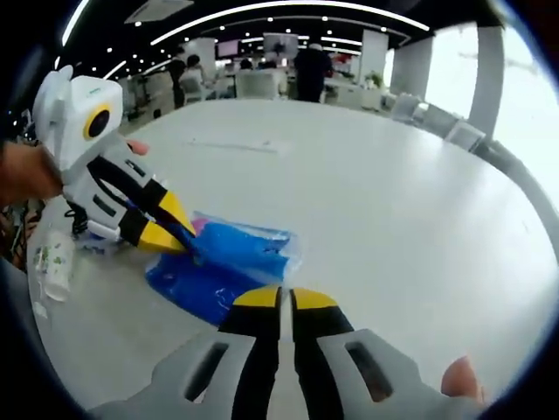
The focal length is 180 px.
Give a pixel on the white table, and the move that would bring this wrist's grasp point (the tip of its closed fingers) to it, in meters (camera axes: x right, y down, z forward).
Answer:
(393, 201), offset (0.155, -0.063, 0.118)

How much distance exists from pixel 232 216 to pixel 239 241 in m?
0.065

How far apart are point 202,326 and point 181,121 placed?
0.731m

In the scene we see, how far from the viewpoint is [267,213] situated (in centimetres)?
22.4

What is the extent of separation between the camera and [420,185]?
0.934ft

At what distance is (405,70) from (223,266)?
5.593 meters

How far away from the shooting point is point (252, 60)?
2.584m

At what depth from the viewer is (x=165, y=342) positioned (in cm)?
10.2

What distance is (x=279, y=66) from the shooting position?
7.976 feet

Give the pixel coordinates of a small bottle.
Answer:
(54, 262)

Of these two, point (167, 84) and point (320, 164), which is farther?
point (167, 84)

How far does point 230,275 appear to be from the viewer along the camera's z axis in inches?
5.56

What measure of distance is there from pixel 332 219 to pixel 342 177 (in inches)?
4.02

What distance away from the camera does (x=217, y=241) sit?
0.156 metres

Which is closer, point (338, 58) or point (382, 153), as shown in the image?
point (382, 153)

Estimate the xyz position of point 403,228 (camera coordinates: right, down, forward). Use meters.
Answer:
(0.156, 0.029, 0.205)

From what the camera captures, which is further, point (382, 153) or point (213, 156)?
point (382, 153)

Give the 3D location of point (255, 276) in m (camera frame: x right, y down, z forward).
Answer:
(-0.022, 0.055, 0.136)

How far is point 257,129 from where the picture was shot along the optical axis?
1.495 ft
